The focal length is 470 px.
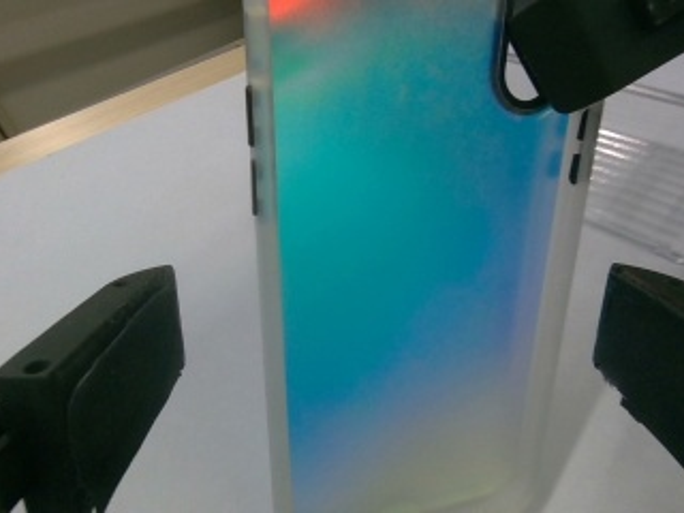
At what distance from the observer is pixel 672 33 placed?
83 millimetres

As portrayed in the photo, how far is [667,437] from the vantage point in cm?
7.9

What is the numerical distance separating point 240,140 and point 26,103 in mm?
1260

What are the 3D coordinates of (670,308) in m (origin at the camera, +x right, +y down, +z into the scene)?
(0.054, 0.009, 0.076)

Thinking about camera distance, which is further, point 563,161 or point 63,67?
point 63,67

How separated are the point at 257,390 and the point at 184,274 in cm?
7.9

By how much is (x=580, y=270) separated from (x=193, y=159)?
237 millimetres

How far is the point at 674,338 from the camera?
2.95 inches

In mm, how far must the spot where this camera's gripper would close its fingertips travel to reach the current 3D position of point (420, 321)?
13

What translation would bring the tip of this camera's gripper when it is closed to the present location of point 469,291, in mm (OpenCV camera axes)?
(21, 1, 0)

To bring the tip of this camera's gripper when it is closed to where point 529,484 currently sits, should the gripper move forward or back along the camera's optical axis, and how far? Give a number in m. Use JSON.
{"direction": "forward", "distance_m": 0.037}

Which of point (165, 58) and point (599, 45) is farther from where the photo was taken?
point (165, 58)

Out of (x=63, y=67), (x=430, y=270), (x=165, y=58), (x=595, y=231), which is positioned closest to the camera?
(x=430, y=270)

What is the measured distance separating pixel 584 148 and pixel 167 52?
1.632 m

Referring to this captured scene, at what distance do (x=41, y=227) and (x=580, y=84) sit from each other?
280 mm

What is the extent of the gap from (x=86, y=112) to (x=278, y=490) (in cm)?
39.3

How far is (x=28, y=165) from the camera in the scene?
1.023ft

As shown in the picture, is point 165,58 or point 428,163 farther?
point 165,58

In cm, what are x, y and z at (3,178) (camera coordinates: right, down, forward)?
(-22.3, -5.1, 30.3)

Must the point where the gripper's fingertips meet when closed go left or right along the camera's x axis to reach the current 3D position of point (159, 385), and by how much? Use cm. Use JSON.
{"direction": "left", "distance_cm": 4.3}

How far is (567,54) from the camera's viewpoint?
0.089 metres

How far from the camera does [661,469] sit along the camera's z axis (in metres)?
0.151

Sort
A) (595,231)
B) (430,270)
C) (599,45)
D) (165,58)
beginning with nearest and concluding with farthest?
1. (599,45)
2. (430,270)
3. (595,231)
4. (165,58)

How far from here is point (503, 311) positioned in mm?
119

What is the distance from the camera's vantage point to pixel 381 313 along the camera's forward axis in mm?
111

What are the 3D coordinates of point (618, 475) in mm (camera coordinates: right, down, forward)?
(91, 72, 150)

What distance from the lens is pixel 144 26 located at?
1.390m
